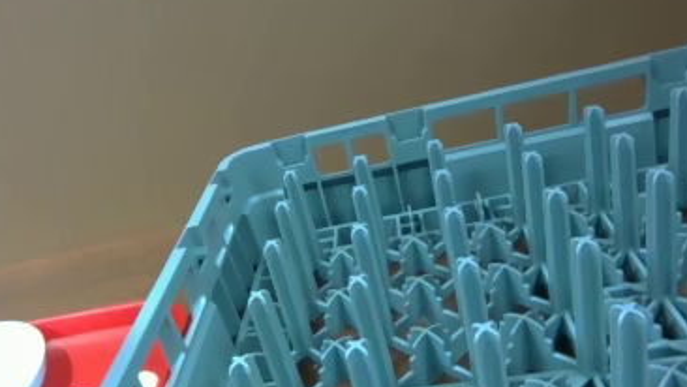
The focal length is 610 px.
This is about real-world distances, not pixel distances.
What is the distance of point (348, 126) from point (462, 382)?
8.82 inches

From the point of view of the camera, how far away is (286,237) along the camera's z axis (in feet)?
1.37

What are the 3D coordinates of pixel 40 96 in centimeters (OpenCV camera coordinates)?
(-30.6, -9.8, 58.6)

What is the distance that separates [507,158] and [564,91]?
2.66 inches

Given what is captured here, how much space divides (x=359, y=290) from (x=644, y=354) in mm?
127

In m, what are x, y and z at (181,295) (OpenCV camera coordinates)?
(-0.099, 0.062, 0.359)

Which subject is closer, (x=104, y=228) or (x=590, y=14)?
(x=590, y=14)

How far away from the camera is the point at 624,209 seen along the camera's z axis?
1.354 ft

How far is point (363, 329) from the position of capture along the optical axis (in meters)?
0.32

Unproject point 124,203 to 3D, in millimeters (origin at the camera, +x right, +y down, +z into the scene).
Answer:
(-236, 11, 634)

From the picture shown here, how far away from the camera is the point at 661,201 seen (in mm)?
360

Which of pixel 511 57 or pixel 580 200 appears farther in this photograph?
pixel 511 57

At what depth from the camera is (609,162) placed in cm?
45.2

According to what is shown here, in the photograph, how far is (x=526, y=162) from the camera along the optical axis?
41.6 centimetres

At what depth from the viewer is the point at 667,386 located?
0.30 m

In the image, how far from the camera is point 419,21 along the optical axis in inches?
22.39

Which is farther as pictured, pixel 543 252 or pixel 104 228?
pixel 104 228

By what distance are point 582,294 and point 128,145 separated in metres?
0.46

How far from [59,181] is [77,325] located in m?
0.20

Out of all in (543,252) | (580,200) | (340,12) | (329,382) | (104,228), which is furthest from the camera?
(104,228)

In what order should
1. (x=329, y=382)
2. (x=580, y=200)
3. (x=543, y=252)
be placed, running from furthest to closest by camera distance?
(x=580, y=200)
(x=543, y=252)
(x=329, y=382)

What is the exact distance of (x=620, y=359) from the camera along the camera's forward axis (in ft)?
0.87

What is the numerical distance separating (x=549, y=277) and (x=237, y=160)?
0.24m
